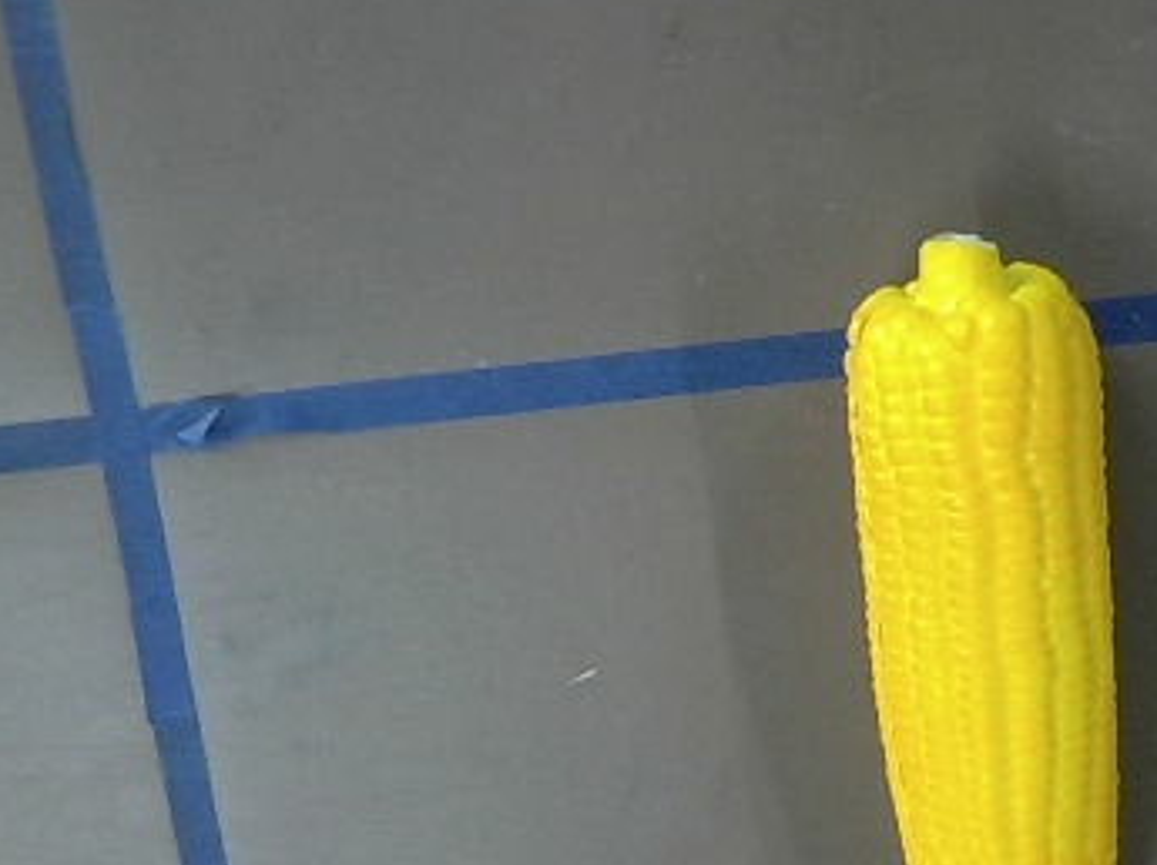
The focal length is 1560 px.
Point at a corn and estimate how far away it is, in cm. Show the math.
Pixel: (974, 367)
Edge pixels: (873, 686), (1111, 673)
Span in the image = sqrt((1111 - 873)^2 + (686 - 673)^2) = 238 px
Real span: about 4.5 cm
Distance from the camera = focal length * real span / span in the image = 1560 * 4.5 / 238 = 29.5 cm
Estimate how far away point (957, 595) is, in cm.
28.6
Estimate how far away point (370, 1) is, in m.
0.302
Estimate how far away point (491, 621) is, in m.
0.333
